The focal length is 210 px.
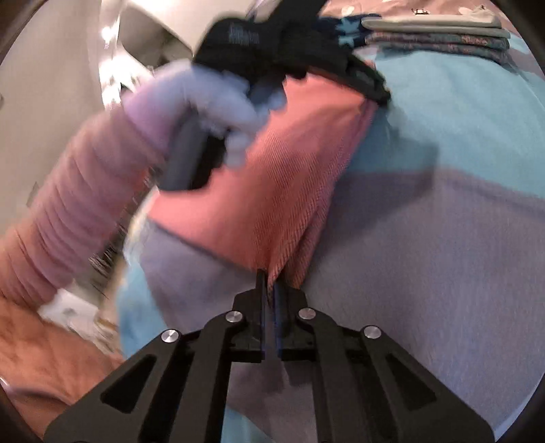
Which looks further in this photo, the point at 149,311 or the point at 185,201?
the point at 185,201

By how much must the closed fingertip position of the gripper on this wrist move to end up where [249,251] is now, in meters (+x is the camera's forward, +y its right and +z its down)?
(0.017, -0.015, -0.015)

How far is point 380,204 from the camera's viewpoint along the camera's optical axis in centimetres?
11.2

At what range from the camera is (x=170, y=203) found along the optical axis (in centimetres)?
31.6

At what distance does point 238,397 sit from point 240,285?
0.270ft

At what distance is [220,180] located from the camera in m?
0.236

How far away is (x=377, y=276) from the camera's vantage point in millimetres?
92

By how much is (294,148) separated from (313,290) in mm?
111

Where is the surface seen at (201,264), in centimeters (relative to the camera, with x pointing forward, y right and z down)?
(19.5, -6.7, 4.3)

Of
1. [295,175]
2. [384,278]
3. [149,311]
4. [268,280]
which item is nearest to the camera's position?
[384,278]

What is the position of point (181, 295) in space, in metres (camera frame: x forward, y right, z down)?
(0.190, -0.090, 0.076)

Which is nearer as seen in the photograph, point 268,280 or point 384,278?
point 384,278

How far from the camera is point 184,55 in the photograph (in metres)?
2.709

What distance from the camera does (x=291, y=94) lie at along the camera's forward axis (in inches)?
9.70

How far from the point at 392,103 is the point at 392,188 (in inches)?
4.02

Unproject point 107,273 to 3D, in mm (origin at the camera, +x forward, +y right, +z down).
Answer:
(2383, -2442, 791)

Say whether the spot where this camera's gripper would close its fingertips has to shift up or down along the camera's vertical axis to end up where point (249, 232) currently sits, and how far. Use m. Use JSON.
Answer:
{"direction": "up", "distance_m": 0.028}

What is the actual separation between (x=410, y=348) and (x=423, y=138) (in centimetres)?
13.3

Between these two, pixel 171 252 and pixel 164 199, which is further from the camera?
pixel 164 199

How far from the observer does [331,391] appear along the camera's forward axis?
42mm

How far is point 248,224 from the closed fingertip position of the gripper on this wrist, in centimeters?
4.8

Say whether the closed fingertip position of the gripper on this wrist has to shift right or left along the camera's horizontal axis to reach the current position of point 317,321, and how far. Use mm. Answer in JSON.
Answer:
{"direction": "right", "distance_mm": 18}

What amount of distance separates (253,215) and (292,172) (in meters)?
0.043

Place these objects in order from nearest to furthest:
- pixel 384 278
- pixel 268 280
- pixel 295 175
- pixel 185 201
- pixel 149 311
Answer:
pixel 384 278
pixel 268 280
pixel 295 175
pixel 149 311
pixel 185 201

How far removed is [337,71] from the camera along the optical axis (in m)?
0.086

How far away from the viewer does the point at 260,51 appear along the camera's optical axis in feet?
0.230

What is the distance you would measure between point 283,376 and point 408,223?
10.6 cm
